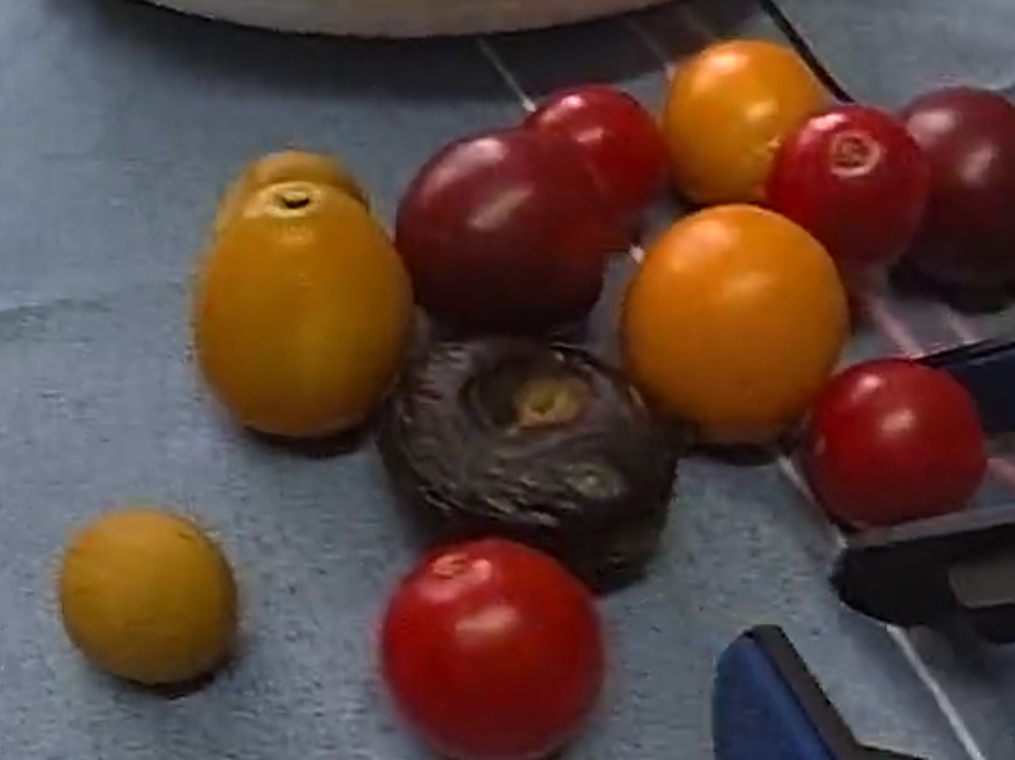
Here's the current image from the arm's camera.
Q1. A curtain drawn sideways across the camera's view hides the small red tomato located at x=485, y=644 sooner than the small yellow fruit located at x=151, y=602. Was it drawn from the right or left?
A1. right

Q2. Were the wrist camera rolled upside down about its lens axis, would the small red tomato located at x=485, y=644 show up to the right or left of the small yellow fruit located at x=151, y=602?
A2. left

